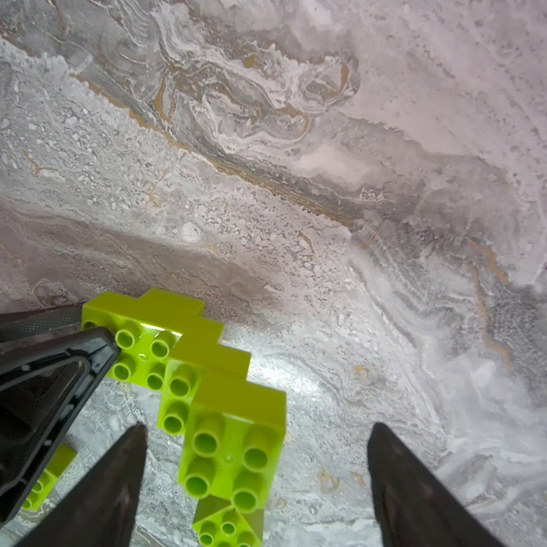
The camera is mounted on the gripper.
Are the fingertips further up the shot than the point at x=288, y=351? No.
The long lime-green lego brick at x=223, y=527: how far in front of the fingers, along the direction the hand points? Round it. Depth-wise, along the approach, the long lime-green lego brick at x=223, y=527 lies in front of the fingers by 3cm.
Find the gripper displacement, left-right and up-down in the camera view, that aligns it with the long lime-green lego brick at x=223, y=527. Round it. Before approaching the long lime-green lego brick at x=223, y=527, the arm must first move 2cm to the left and 12cm down.
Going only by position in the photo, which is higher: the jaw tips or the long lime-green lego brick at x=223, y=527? The jaw tips are higher in the photo.
